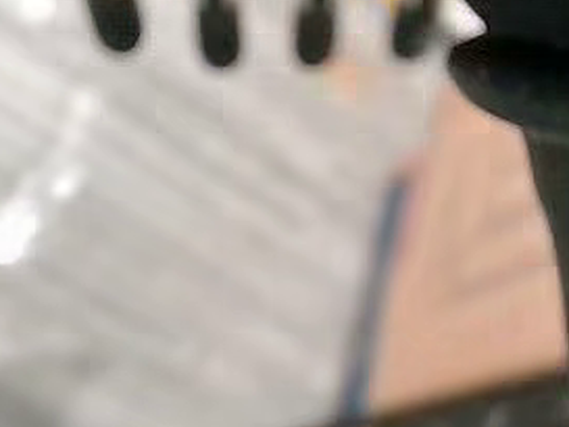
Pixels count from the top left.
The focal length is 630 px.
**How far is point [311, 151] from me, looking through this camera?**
91.1 cm

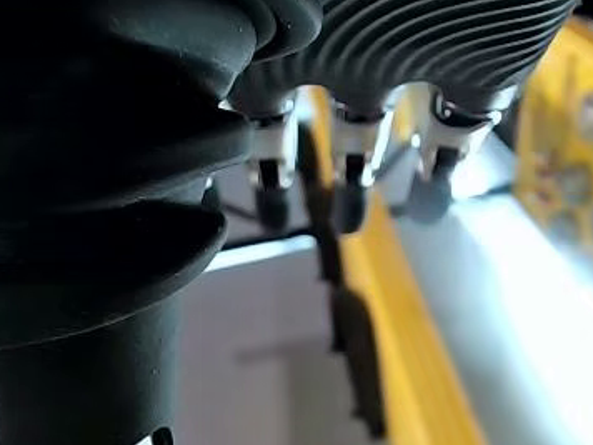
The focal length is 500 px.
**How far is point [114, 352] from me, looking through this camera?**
7.0 cm

